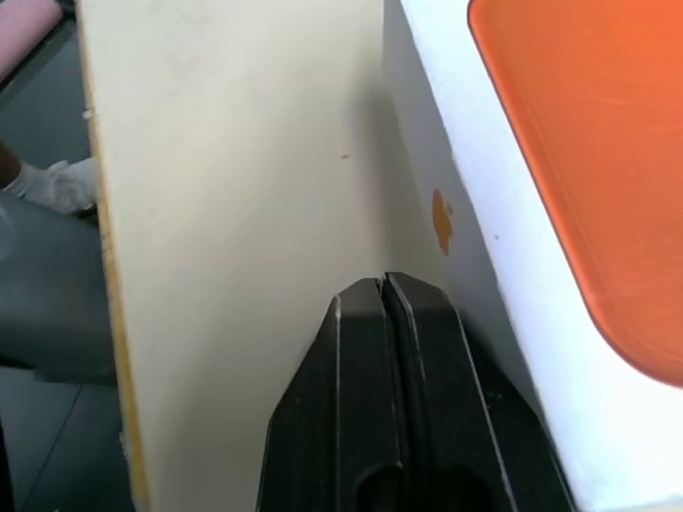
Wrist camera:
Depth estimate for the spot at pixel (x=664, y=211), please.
About 8.2 cm.

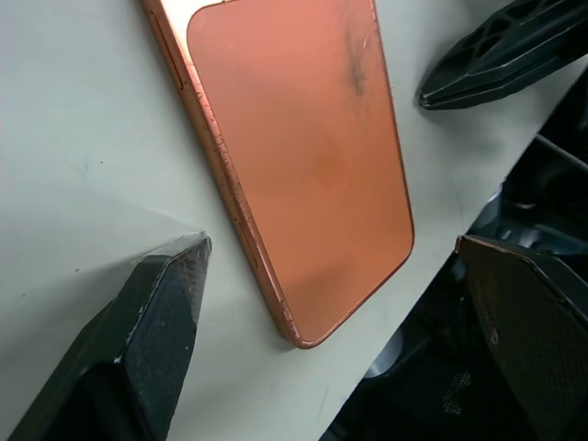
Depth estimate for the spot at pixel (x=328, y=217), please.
About 11.9 cm.

